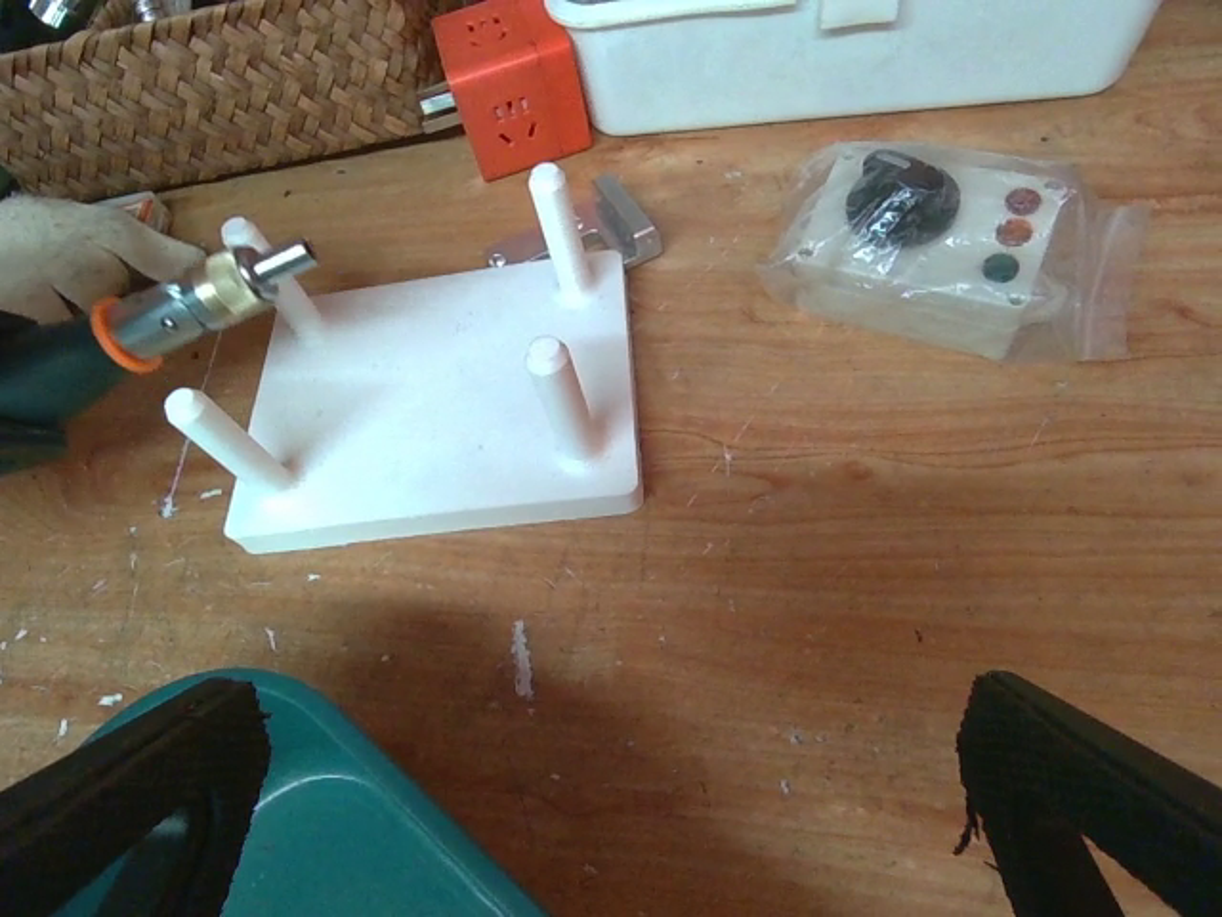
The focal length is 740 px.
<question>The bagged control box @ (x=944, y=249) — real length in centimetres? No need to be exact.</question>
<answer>13 cm</answer>
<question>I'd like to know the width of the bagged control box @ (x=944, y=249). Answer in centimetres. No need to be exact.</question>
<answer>7 cm</answer>
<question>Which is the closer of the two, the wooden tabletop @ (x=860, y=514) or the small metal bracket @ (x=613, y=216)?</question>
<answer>the wooden tabletop</answer>
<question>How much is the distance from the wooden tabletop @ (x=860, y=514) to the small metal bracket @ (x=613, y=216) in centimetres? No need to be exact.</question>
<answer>17 cm</answer>
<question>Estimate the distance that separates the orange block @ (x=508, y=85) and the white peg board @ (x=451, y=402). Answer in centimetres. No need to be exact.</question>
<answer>16 cm</answer>
